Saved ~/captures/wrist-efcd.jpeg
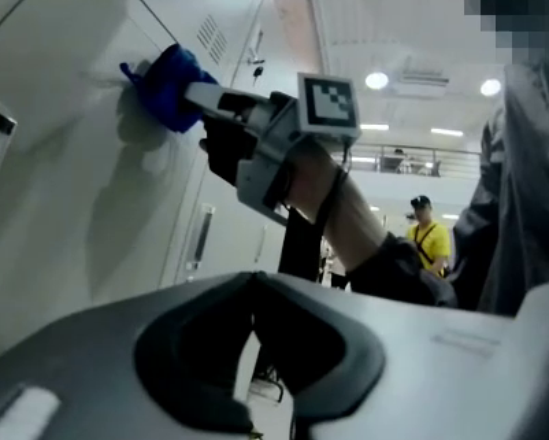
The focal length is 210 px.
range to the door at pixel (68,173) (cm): 11.9
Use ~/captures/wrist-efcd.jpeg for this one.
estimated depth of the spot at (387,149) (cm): 451.0
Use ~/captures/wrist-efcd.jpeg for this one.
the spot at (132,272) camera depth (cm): 20.6
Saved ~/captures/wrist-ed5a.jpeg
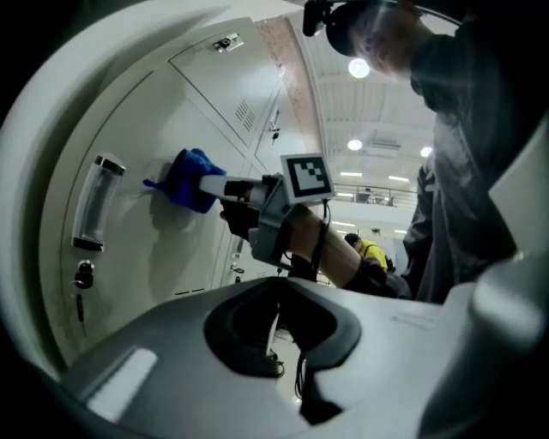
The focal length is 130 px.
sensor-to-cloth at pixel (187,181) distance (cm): 15.2
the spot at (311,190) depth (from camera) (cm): 14.9
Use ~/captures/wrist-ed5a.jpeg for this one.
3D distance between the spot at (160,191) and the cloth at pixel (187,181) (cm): 4.5
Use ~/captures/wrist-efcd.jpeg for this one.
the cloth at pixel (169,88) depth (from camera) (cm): 16.3
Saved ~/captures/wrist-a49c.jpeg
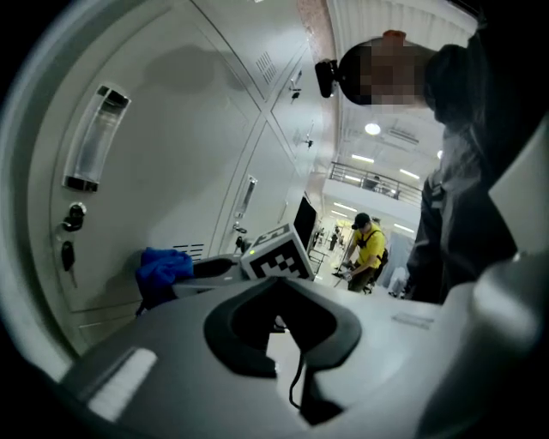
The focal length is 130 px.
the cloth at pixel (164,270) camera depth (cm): 12.4
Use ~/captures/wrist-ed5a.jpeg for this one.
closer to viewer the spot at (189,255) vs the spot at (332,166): spot at (189,255)
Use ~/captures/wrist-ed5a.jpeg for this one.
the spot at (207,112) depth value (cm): 18.3
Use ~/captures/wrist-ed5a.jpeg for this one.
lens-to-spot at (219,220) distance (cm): 25.9
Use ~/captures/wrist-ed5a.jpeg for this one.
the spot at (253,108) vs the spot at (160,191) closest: spot at (160,191)
